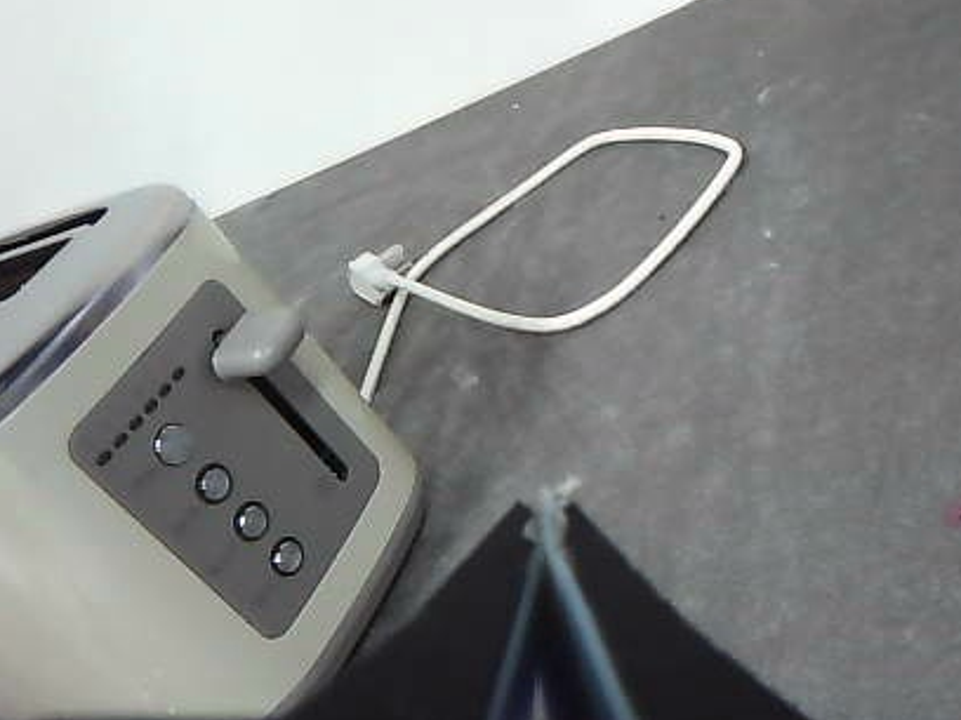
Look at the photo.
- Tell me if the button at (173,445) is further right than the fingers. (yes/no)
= no
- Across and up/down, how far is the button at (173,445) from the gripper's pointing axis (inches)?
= left 5.1, down 3.8
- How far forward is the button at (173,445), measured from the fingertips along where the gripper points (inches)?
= 7.9
